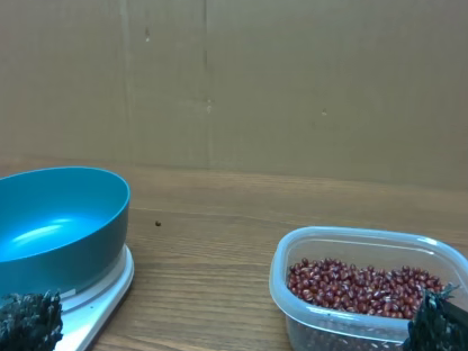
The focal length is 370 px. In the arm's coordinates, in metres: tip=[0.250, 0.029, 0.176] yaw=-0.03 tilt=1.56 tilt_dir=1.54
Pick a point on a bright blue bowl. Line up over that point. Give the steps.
Bright blue bowl: pixel (27, 228)
Where the gripper would land: below the picture
Error right in the picture: about -0.225 m
Error up in the picture: about 0.252 m
Picture right, in the arm's axes = (cos(yaw), sin(yaw)) = (cos(-0.03), sin(-0.03)) = (1.000, -0.030)
Picture up, in the arm's axes = (-sin(yaw), cos(yaw)) = (0.030, 1.000)
Move = error right * picture right + error up * picture up = -0.225 * (1.000, -0.030) + 0.252 * (0.030, 1.000) = (-0.217, 0.259) m
New position = tip + move = (0.250, 0.029) + (-0.217, 0.259) = (0.033, 0.288) m
Length of the move = sqrt((-0.217)^2 + 0.259^2) = 0.338 m
Already lined up (within 0.02 m)? 0.338 >= 0.02, so no
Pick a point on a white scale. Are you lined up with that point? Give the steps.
White scale: pixel (88, 324)
Where the gripper would land: below the picture
Error right in the picture: about -0.127 m
Error up in the picture: about 0.151 m
Picture right, in the arm's axes = (cos(yaw), sin(yaw)) = (cos(-0.03), sin(-0.03)) = (1.000, -0.030)
Picture up, in the arm's axes = (-sin(yaw), cos(yaw)) = (0.030, 1.000)
Move = error right * picture right + error up * picture up = -0.127 * (1.000, -0.030) + 0.151 * (0.030, 1.000) = (-0.122, 0.155) m
New position = tip + move = (0.250, 0.029) + (-0.122, 0.155) = (0.128, 0.184) m
Length of the move = sqrt((-0.122)^2 + 0.155^2) = 0.197 m
Lined up (within 0.02 m)? 0.197 >= 0.02, so no
